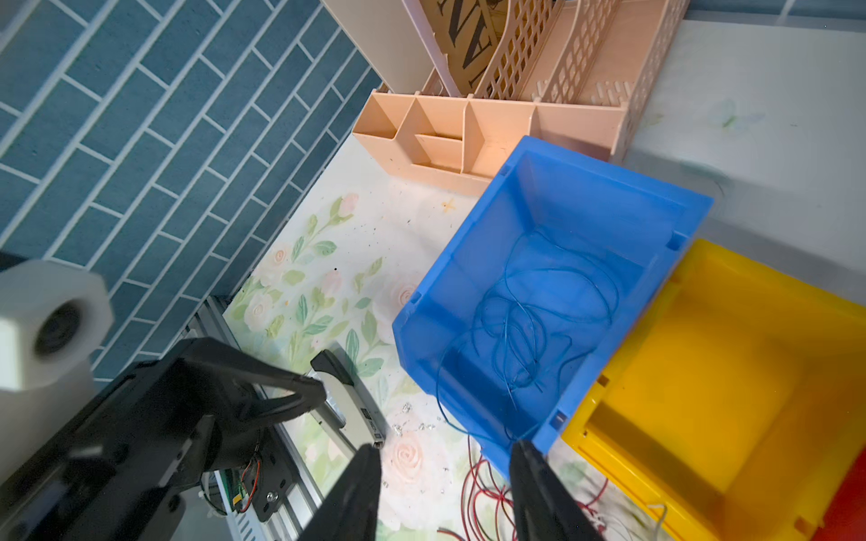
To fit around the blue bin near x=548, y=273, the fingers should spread 14.8 cm.
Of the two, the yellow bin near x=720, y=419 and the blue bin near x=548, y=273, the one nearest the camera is the yellow bin.
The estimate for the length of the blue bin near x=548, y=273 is 24.0 cm.
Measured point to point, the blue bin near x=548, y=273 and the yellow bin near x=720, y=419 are 18.1 cm apart.
